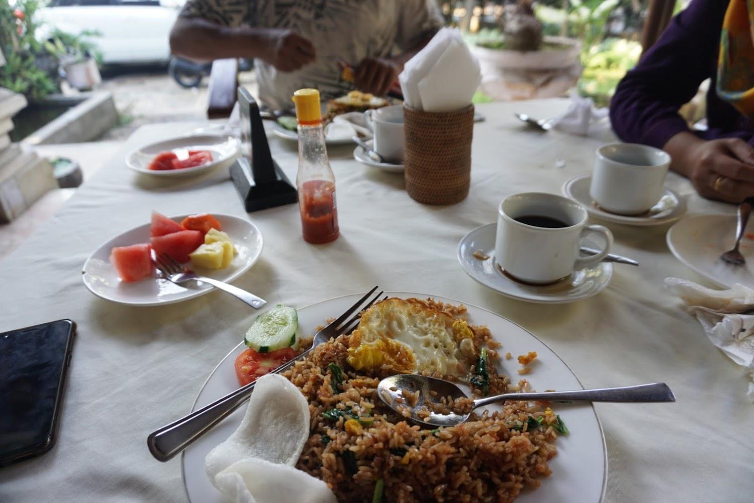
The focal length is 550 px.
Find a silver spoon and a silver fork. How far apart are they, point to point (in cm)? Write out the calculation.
Silver spoon: pixel (454, 392), depth: about 36.7 cm
Silver fork: pixel (234, 399), depth: about 35.3 cm
Difference across the image: about 14.2 cm
Depth difference = 36.7 - 35.3 = 1.4 cm
Straight-line distance = sqrt(difference across the image^2 + depth difference^2) = sqrt(14.2^2 + 1.4^2) = 14.3 cm
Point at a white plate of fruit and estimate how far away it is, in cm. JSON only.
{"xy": [182, 245], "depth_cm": 51.7}
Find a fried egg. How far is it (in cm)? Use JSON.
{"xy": [411, 340], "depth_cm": 40.0}
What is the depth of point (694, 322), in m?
0.443
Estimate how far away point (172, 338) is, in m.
0.441
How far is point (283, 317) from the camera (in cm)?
41.8
